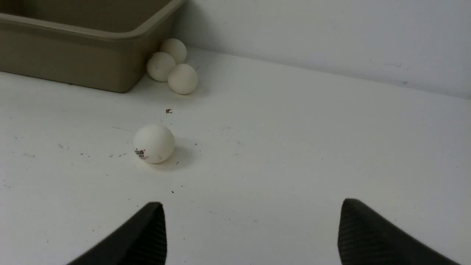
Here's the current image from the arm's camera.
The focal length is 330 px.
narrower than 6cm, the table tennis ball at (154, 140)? yep
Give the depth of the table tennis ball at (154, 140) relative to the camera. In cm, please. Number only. 32.8
